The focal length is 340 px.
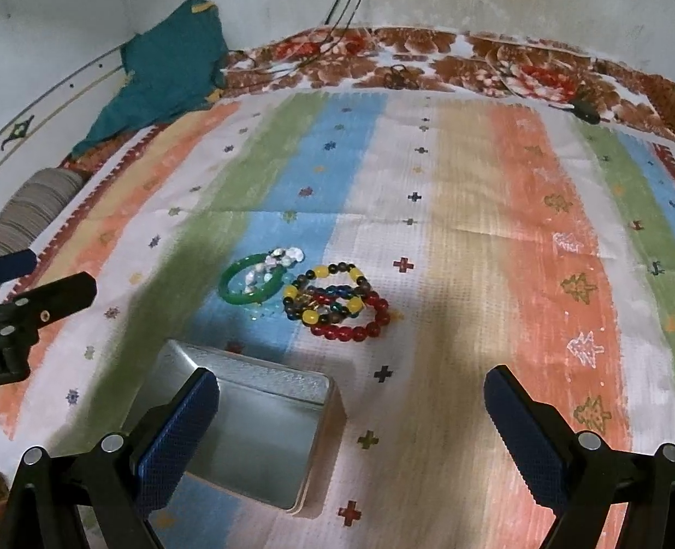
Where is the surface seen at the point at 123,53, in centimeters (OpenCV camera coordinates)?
(-81.7, -82.7, 86.1)

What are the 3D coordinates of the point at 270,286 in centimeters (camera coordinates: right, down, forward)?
(-6.8, 1.2, 33.6)

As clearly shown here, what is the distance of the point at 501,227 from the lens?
344 millimetres

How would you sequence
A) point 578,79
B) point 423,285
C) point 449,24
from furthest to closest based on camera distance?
point 449,24 > point 578,79 > point 423,285

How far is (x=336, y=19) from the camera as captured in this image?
2.568ft

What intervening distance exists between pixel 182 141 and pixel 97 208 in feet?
0.735

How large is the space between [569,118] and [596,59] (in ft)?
1.315

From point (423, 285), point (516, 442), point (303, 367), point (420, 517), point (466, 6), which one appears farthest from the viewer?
point (466, 6)

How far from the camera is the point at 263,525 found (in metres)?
0.191

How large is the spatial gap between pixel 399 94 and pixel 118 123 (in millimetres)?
742

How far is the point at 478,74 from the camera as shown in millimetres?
627

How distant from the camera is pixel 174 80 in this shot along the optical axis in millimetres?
748

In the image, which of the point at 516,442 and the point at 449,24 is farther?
the point at 449,24

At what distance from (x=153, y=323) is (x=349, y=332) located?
0.217m

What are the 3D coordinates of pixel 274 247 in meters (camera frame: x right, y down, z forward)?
(-0.071, -0.031, 0.377)

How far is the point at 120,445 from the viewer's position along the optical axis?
63 mm

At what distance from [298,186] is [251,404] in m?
0.294

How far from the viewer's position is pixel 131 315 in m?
0.338

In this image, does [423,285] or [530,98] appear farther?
[530,98]

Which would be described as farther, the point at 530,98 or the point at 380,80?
the point at 380,80

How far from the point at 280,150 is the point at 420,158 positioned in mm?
224

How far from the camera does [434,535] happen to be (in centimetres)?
17.2

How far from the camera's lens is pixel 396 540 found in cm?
17.3
